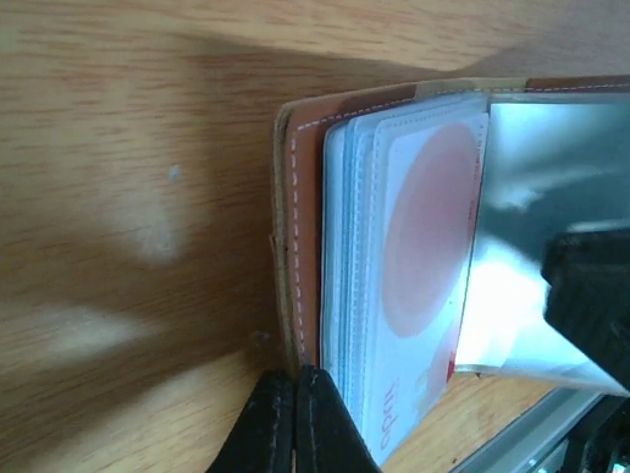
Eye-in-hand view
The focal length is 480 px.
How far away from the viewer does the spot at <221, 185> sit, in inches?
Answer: Roughly 3.7 in.
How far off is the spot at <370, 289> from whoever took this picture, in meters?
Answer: Its depth is about 0.096 m.
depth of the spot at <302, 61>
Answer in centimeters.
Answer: Roughly 9.9 cm from the viewpoint.
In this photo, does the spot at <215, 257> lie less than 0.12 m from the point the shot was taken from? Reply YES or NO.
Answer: YES
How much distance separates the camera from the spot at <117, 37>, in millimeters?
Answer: 74 mm or so.
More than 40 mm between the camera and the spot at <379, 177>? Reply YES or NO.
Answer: YES
